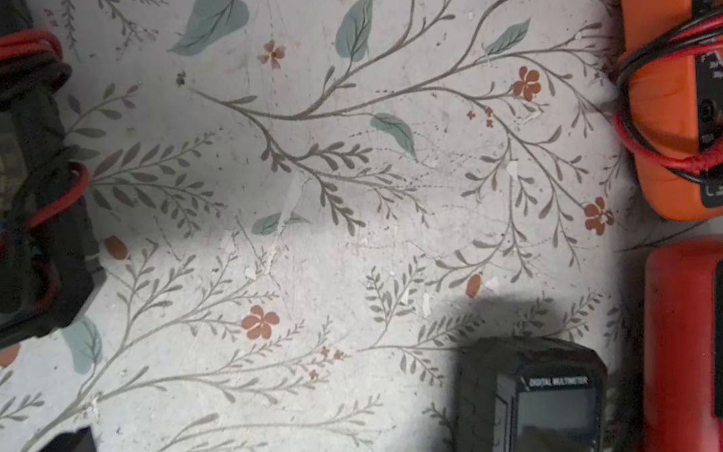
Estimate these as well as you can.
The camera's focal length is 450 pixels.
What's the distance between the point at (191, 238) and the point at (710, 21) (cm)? 22.6 centimeters
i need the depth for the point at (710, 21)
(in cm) 20.2 centimeters
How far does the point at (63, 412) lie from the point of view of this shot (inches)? 6.1 inches
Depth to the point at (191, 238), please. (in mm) 169 millimeters
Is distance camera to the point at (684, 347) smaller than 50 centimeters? Yes
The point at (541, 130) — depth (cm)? 23.2 centimeters
